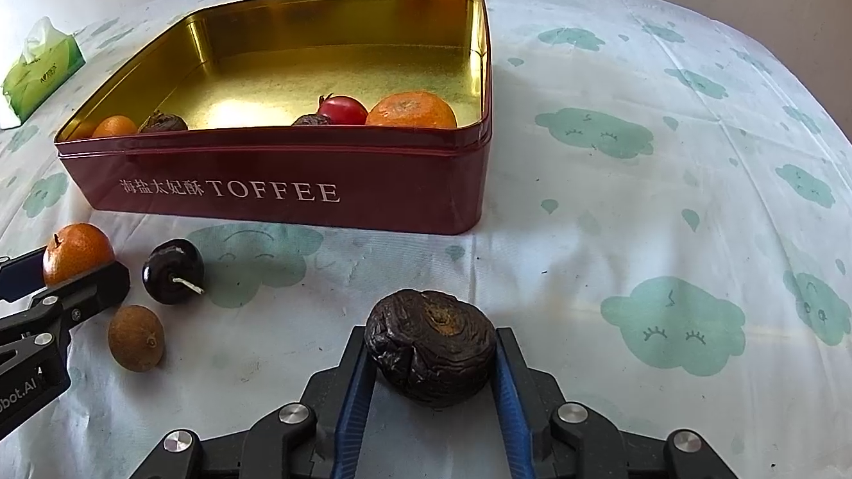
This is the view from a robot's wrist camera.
Operator: In the real world, how wide is the dark wrinkled fruit at (432, 342)?
Robot: Approx. 37 millimetres.
Operator: Depth comparison between the dark stemmed cherry at (175, 270) and the dark wrinkled fruit at (432, 342): which is farther?
Robot: The dark stemmed cherry.
Operator: the depth at the tomato at (339, 108)?
Robot: Approx. 176 millimetres.
